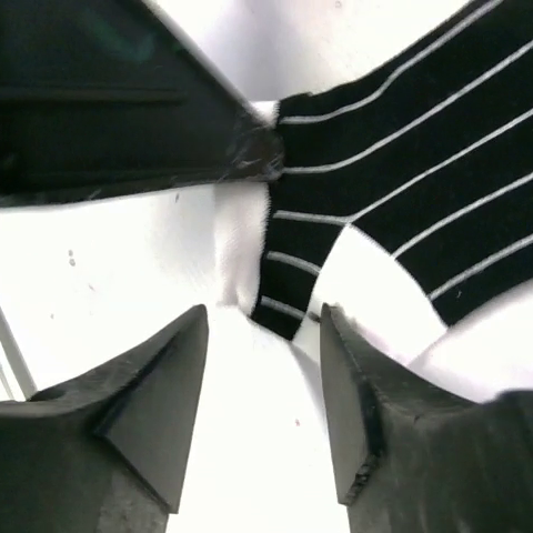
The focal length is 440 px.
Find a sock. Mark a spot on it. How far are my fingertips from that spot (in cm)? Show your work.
Where the fingertips would meet: at (262, 318), depth ≈ 14.9 cm
Sock: at (472, 154), depth ≈ 12.8 cm
Forward = object depth - fingertip depth = 12.8 - 14.9 = -2.1 cm
Right of the fingertips ≈ 6.3 cm
Down from the fingertips ≈ -5.1 cm
Straight-line distance = √(forward² + right² + down²) = √((-2.1)² + 6.3² + (-5.1)²) = 8.4 cm
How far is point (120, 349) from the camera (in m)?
0.222
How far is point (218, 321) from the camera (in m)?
0.188
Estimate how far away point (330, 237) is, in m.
0.149
